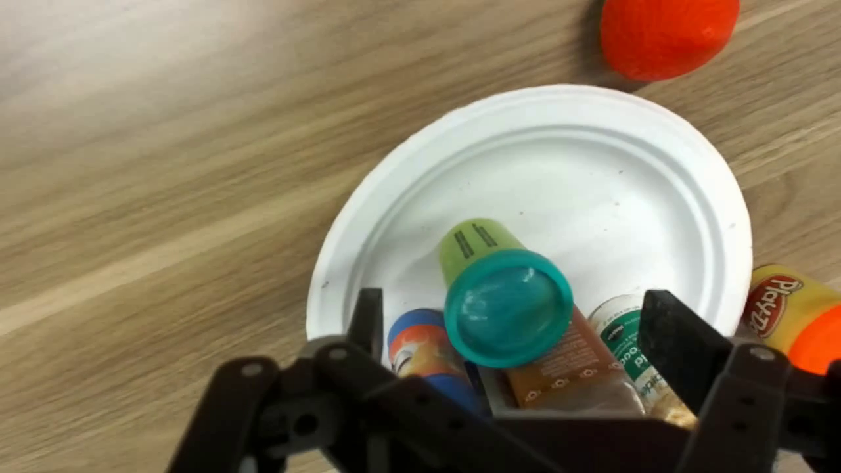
Operator: Which of the teal-green lid located at x=509, y=294 or the red-orange rounded plushie located at x=664, y=35 sits with a smaller gap to the image's upper border?
A. the teal-green lid B. the red-orange rounded plushie
Robot: B. the red-orange rounded plushie
Operator: Counting the red-orange rounded plushie located at x=664, y=35 and the teal-green lid located at x=509, y=294, how many lie further left in the image than the teal-green lid located at x=509, y=294: one or none?
A. none B. one
Robot: A. none
Operator: In this frame rotated by 180 degrees, is the teal-green lid located at x=509, y=294 to the right or left of the red-orange rounded plushie located at x=664, y=35?
A. right B. left
Robot: A. right
